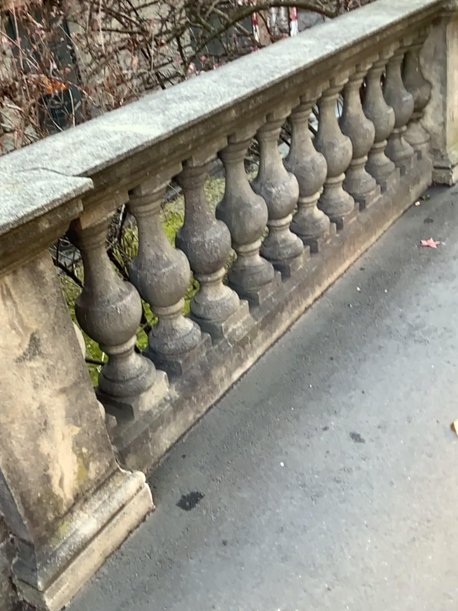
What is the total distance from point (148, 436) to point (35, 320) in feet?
2.38

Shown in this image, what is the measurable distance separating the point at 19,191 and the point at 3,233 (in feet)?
0.66

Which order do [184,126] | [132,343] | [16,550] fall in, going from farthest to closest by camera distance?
[132,343], [184,126], [16,550]

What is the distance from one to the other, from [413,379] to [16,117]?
1642 millimetres

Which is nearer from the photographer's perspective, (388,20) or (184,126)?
(184,126)

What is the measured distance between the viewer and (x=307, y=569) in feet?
5.99

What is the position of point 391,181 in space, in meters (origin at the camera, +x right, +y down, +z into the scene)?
(0.86, -0.66, 3.63)

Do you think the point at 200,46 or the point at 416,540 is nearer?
the point at 416,540

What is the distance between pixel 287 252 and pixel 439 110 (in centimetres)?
178

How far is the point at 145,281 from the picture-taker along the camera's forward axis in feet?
7.09

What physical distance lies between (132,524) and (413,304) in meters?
1.55

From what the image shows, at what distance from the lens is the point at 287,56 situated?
259 centimetres

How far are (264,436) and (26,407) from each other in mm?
911

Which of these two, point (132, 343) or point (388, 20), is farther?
point (388, 20)

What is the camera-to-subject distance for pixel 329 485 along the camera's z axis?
6.82 feet

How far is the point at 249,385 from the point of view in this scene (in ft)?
8.40

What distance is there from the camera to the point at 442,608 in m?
1.70

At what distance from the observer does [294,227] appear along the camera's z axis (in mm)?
2882

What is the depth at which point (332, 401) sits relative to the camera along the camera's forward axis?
2.42 meters

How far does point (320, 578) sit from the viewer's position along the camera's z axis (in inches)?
70.8

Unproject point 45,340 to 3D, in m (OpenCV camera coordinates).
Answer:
(-0.45, 0.09, 1.67)

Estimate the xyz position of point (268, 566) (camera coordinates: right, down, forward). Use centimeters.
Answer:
(10, 69, 185)

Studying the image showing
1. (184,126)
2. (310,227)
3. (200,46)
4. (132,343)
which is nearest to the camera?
(184,126)
